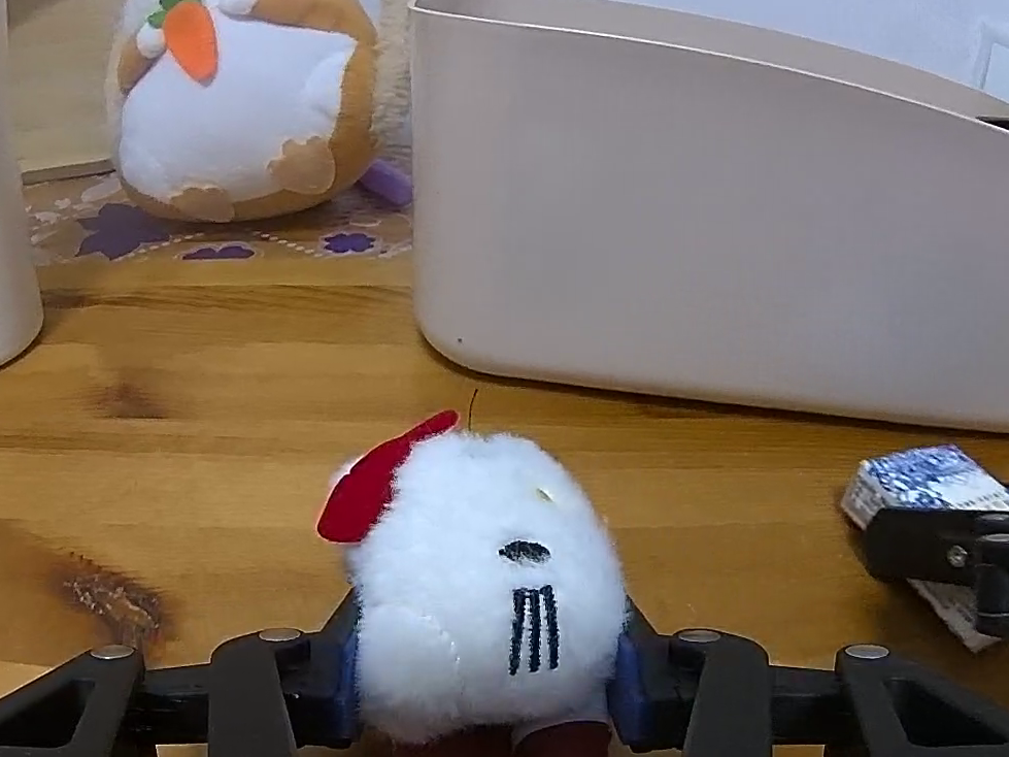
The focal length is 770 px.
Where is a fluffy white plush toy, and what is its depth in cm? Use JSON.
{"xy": [483, 563], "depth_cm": 12.3}
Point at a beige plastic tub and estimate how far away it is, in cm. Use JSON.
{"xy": [656, 200], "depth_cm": 20.8}
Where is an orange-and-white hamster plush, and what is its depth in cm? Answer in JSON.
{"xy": [255, 89], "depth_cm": 29.9}
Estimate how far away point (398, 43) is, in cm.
32.6
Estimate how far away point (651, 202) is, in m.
0.208
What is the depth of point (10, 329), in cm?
24.3
